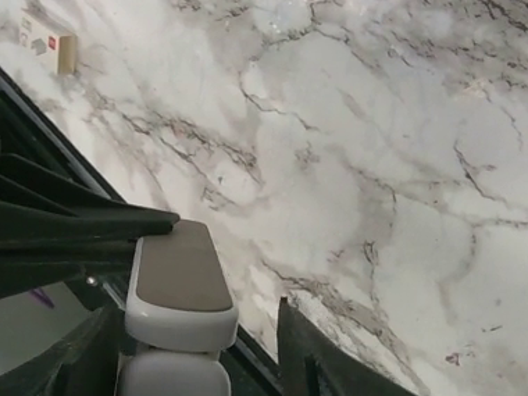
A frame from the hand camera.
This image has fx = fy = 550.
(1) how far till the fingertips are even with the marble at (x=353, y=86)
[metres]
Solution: 0.146 metres
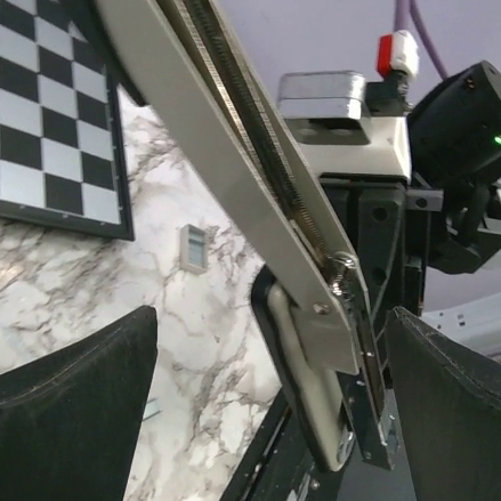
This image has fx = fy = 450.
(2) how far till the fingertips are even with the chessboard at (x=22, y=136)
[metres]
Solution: 0.246 metres
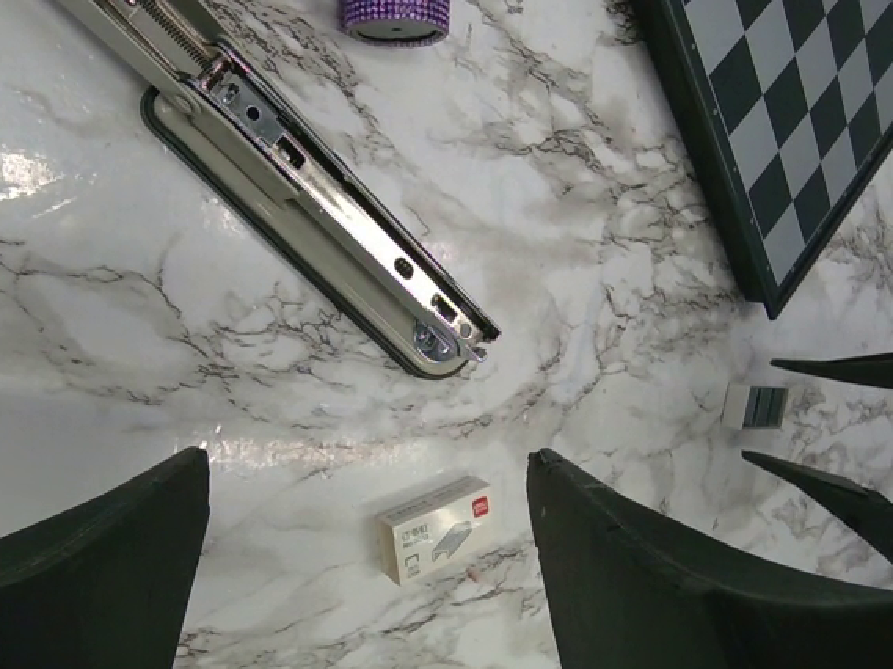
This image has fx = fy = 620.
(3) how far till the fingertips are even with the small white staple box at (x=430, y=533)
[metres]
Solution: 0.042 metres
